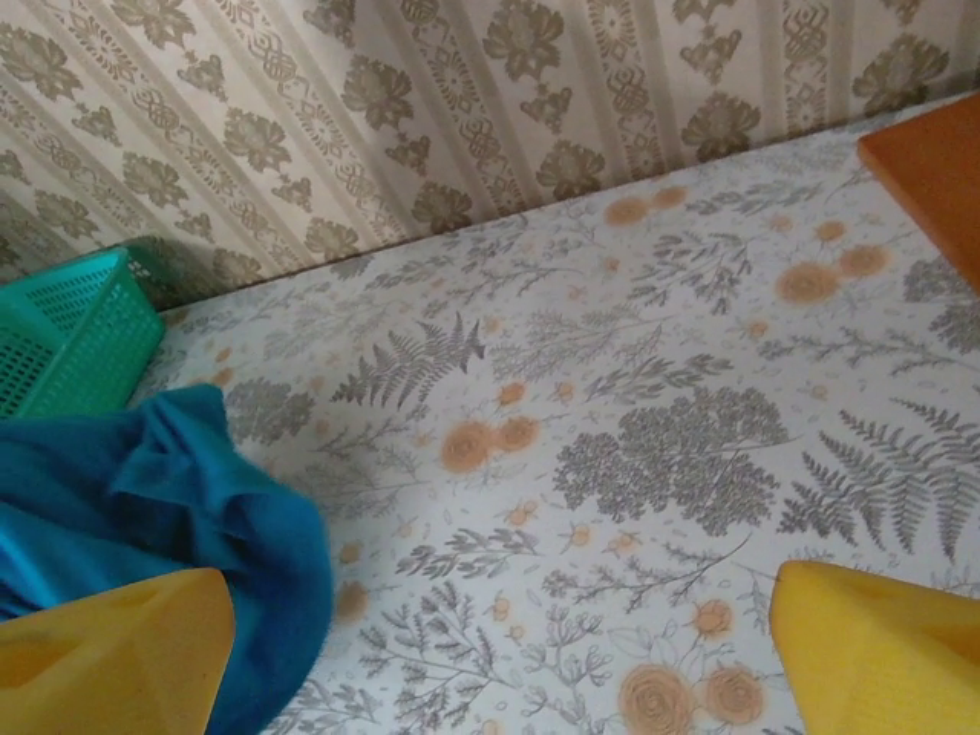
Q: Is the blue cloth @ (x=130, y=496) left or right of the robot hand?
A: left
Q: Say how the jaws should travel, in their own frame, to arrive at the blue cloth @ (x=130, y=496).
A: 210 millimeters to the left / 142 millimeters down / 211 millimeters forward
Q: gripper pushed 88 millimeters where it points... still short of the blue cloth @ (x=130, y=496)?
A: Yes
